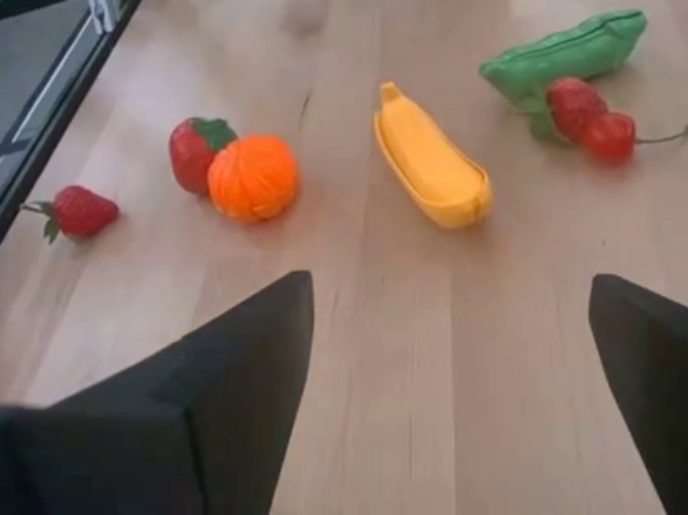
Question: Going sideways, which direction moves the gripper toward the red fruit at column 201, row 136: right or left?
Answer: Left

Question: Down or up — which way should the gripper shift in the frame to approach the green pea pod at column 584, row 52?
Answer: Up

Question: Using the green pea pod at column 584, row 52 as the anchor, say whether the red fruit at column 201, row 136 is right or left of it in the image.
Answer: Left

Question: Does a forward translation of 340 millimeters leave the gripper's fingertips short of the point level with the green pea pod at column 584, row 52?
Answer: No

